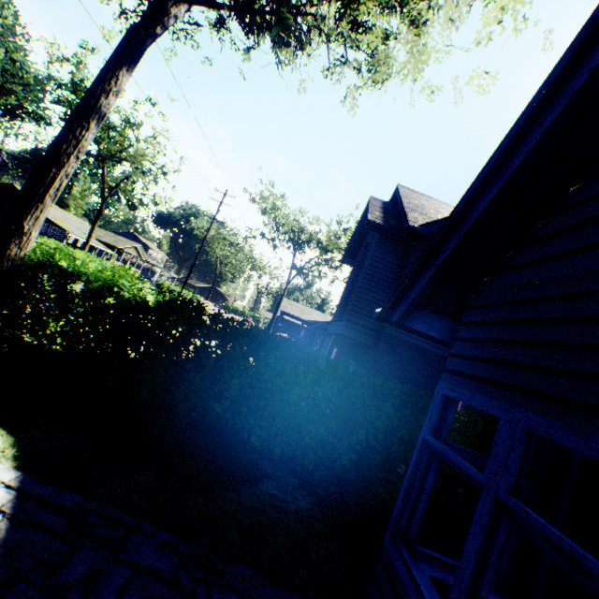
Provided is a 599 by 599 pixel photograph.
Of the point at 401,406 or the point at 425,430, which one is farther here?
the point at 401,406

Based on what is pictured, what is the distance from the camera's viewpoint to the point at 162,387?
594 centimetres

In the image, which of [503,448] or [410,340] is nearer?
[503,448]

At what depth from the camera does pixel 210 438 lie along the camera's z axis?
557 centimetres

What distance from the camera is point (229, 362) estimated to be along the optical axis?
5.89 metres

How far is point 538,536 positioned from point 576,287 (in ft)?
4.75

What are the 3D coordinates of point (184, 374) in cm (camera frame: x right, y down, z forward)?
(-214, 141, 559)

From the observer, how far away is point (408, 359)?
9320mm

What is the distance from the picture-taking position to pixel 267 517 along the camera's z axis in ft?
13.5

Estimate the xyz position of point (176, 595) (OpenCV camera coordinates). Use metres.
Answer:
(-1.06, 2.56, 2.59)

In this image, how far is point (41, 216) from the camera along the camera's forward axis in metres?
5.91

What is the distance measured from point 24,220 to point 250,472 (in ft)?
20.6

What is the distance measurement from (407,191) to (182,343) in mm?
12812

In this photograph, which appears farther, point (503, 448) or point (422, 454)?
point (422, 454)

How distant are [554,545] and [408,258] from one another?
909 cm

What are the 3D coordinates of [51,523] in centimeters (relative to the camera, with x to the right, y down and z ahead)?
(-230, 208, 278)

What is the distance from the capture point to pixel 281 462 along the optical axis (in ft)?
19.4

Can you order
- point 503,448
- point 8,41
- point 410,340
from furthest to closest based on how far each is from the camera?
point 8,41 > point 410,340 > point 503,448

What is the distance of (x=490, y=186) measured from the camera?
2367mm

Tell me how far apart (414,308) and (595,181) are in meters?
1.65

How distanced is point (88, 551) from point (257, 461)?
3073 millimetres

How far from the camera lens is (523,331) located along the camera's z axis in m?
2.18

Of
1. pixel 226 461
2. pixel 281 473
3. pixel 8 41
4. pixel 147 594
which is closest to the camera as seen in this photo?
pixel 147 594
